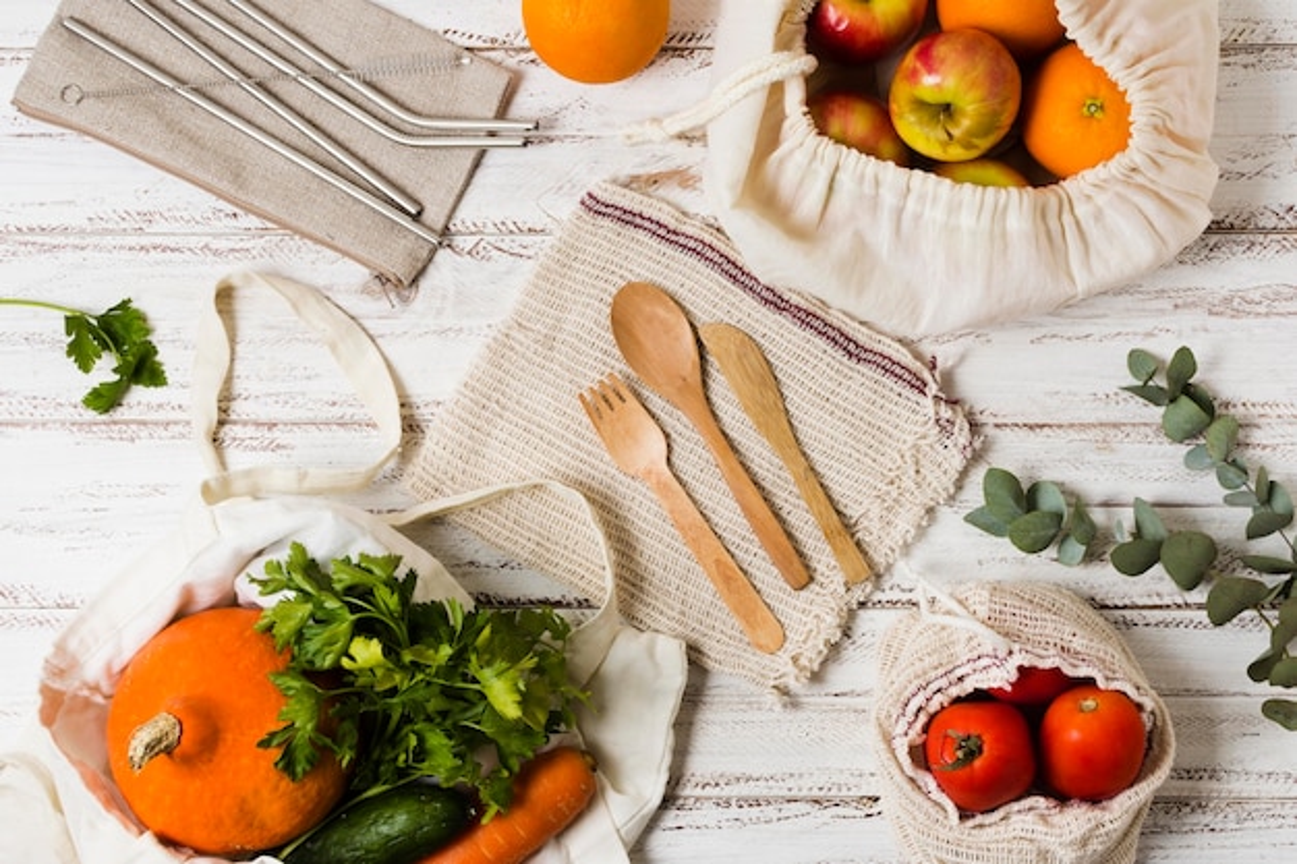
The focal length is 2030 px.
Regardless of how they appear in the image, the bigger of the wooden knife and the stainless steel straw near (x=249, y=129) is the stainless steel straw.
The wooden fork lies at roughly one hundred nine centimetres from the camera.
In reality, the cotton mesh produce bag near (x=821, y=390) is twenty-six centimetres wide.
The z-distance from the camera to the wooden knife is one hundred nine centimetres.
